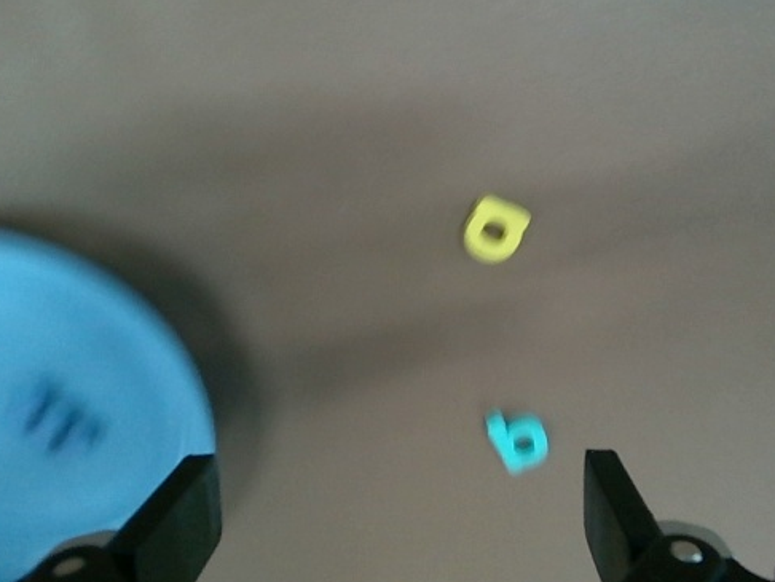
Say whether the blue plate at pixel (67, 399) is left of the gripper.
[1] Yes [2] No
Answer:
[1] Yes
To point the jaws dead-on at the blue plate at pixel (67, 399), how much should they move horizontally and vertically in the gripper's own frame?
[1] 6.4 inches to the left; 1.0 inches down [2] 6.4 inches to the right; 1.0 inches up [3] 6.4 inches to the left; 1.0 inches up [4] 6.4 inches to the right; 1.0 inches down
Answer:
[1] 6.4 inches to the left; 1.0 inches down
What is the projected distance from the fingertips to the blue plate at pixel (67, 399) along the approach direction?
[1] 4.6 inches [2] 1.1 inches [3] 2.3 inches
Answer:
[1] 4.6 inches
